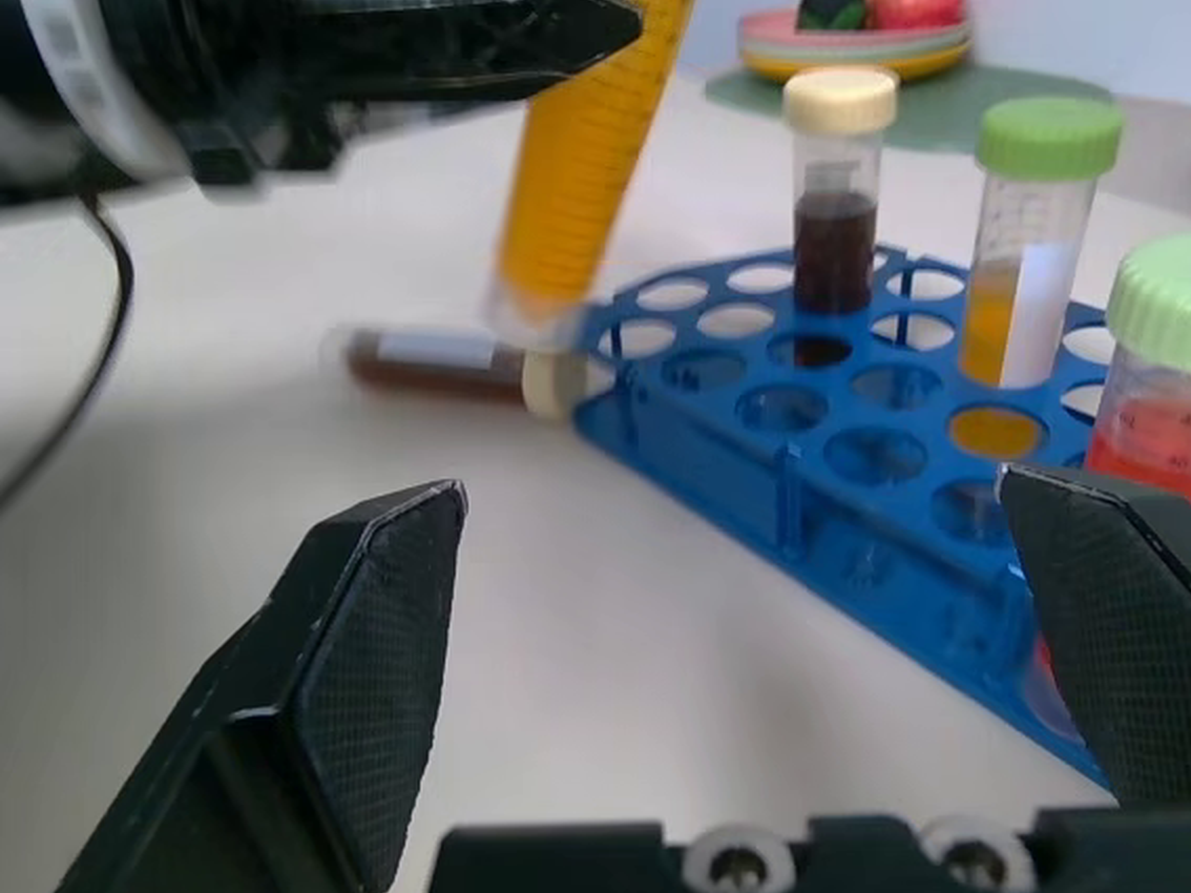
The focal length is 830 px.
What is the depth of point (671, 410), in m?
0.257
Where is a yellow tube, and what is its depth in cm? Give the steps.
Position in the image: (584, 133)
Edge pixels: (524, 139), (629, 178)
Size in the image = √((629 - 524)² + (178 - 139)²) = 112 px
Physical size ≈ 2.7 cm
Depth = focal length × physical size / size in the image = 830 × 2.7 / 112 = 20.0 cm
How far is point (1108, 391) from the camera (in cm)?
15.5
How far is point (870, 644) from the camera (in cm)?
22.8
